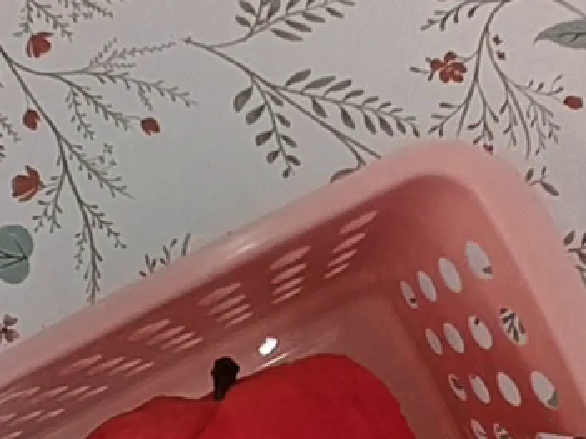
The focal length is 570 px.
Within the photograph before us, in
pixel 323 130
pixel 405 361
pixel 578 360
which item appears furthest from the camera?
pixel 323 130

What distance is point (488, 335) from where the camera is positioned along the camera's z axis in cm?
11.8

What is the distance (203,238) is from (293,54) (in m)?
0.072

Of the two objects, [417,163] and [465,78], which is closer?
[417,163]

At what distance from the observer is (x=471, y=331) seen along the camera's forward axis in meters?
0.125

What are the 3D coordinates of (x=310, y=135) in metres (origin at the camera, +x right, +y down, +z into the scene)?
(0.006, -0.028, 0.187)

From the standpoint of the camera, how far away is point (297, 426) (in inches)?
3.15

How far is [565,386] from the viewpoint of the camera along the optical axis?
9.6 centimetres

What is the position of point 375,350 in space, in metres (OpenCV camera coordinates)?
(0.025, 0.039, 0.168)

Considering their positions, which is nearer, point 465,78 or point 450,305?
point 450,305

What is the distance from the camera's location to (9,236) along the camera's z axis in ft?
0.573

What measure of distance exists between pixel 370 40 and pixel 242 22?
0.151 ft

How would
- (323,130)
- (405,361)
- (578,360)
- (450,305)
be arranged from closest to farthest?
(578,360) → (450,305) → (405,361) → (323,130)

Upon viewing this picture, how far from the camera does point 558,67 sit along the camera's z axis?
0.655 ft

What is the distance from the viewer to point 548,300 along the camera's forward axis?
94 millimetres

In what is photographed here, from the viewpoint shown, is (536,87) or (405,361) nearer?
(405,361)

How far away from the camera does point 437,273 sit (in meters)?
0.131

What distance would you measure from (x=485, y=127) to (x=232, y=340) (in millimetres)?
113

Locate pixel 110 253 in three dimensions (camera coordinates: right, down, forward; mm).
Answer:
(-58, 10, 175)

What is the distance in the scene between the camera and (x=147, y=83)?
0.189m

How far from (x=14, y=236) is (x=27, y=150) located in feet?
0.101

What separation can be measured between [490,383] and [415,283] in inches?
1.31

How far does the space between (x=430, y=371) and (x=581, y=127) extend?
11.0 centimetres
